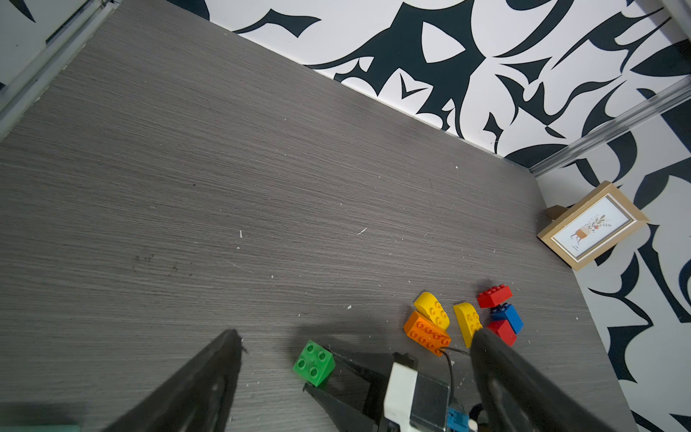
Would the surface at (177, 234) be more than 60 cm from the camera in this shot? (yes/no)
no

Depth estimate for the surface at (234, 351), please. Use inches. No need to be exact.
About 4 in.

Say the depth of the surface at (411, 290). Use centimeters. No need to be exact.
About 40 cm from the camera.

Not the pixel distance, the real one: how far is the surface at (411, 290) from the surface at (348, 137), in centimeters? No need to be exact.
I'd say 30 cm.

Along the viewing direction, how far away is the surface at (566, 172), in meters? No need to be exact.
Maybe 0.79 m.

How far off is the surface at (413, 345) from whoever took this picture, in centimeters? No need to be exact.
37 cm, roughly.

